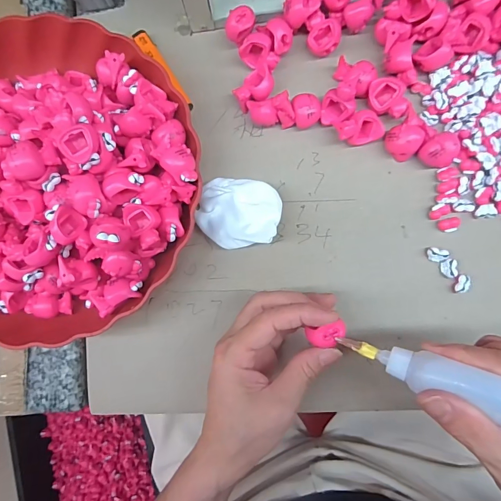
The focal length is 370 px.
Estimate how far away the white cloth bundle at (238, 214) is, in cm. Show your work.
Edge pixels: (195, 214), (281, 213)
Physical span ≈ 6.9 cm
Span in pixels = √((281 - 195)² + (214 - 213)²) = 86 px
Distance = focal length × physical span / span in pixels = 370 × 6.9 / 86 = 29.7 cm
